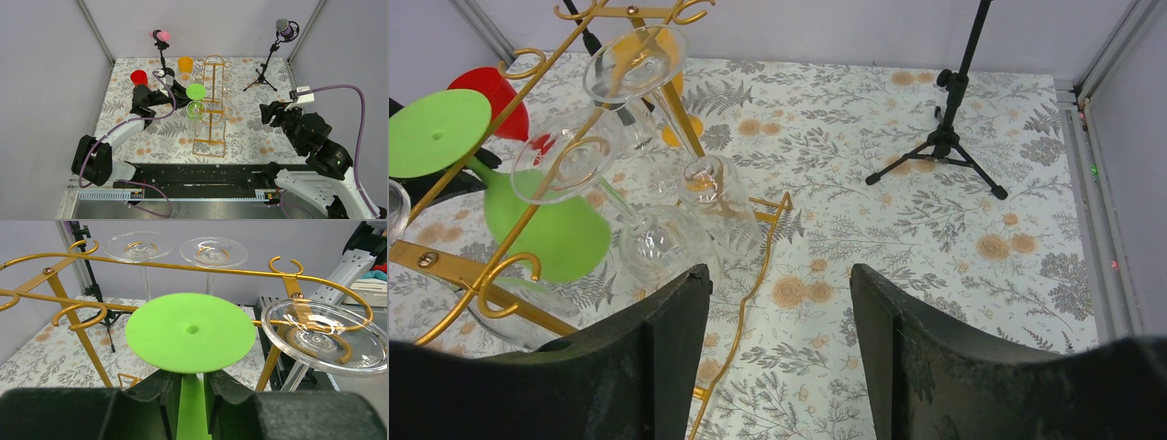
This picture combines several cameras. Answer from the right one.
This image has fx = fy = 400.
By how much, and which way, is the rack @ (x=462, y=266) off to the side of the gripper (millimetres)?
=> Left 165 mm
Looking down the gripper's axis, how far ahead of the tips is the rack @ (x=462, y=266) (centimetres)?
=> About 3.2 cm
